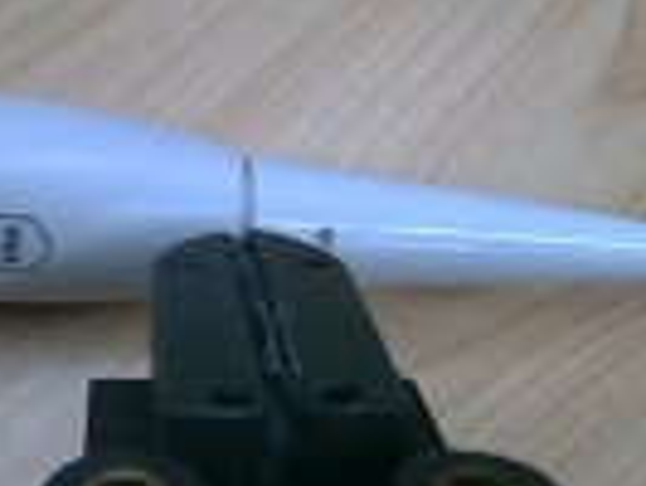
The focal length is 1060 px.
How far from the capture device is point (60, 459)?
0.120 m

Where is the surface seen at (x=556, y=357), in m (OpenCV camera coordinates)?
(0.028, 0.014, 0.140)

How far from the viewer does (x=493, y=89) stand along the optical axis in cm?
15.5

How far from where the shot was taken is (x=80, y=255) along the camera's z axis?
100 mm

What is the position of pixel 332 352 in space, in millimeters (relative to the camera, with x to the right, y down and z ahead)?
(0, 9, 84)

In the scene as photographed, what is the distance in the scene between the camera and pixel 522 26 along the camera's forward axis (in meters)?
0.160

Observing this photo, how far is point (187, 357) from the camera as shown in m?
0.082

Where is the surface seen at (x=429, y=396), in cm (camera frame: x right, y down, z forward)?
(1.2, 1.9, 13.4)

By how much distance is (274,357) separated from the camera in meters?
0.086

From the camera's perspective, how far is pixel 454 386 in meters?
0.135

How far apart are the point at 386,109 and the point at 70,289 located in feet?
0.189

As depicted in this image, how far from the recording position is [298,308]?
0.089m

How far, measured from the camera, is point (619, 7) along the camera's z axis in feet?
0.543

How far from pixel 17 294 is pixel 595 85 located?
0.287 ft

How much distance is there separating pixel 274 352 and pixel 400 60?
0.250 feet
